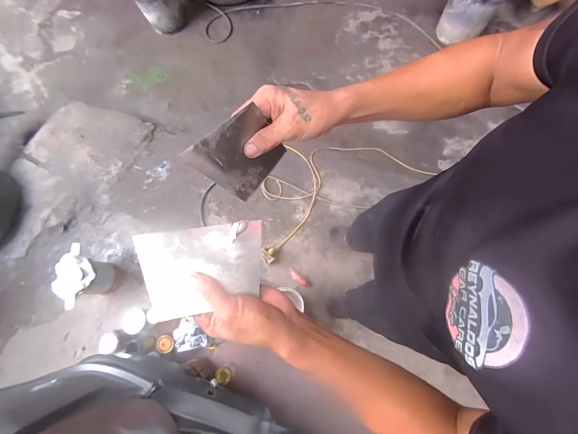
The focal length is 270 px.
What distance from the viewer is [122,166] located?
1.582 metres

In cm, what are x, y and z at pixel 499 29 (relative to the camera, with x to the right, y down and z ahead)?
(132.6, -117.9, 169.3)

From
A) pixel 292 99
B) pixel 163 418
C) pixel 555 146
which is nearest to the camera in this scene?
pixel 555 146

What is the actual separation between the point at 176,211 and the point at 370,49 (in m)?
1.570

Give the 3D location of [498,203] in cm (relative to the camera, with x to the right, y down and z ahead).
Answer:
(18.5, -1.2, 23.7)

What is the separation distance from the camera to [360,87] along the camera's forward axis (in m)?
0.330

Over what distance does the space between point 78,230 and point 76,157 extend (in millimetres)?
466

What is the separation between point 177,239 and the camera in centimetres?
32.6

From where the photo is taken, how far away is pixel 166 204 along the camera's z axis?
1.481 meters

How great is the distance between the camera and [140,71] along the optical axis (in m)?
1.904

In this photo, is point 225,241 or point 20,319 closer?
point 225,241

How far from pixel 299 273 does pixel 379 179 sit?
2.304 feet

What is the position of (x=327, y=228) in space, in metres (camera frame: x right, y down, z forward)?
(0.204, 0.059, 1.429)

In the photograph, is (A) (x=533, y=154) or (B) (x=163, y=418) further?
(B) (x=163, y=418)

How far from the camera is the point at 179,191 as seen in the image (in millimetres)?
1525

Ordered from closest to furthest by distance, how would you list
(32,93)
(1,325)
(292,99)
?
(292,99)
(1,325)
(32,93)

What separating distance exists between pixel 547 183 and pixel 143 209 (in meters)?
1.590

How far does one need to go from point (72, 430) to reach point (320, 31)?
2.182 m

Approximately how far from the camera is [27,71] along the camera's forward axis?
1.900 m

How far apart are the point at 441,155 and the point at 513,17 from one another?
984 mm

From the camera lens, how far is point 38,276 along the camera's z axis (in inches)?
55.60

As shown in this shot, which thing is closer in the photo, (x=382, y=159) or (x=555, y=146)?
(x=555, y=146)

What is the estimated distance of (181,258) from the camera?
1.042 ft
